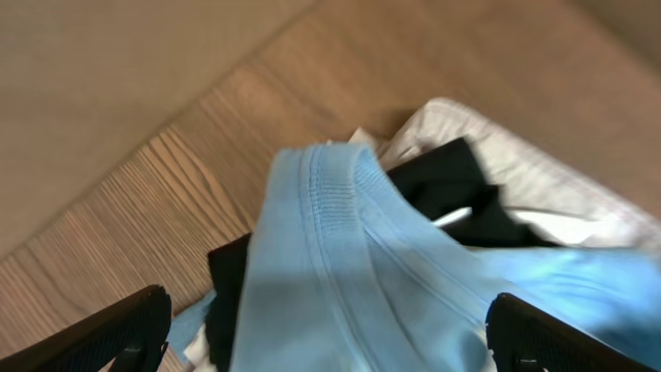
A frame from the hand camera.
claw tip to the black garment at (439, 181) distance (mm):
112
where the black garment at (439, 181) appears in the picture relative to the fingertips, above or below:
above
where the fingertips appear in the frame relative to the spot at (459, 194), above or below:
below
